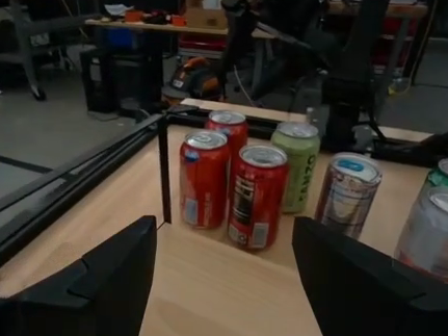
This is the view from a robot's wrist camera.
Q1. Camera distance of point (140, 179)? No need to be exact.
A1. 56 cm

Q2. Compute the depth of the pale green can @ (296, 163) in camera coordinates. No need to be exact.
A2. 45 cm

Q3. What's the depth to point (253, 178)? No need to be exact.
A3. 38 cm

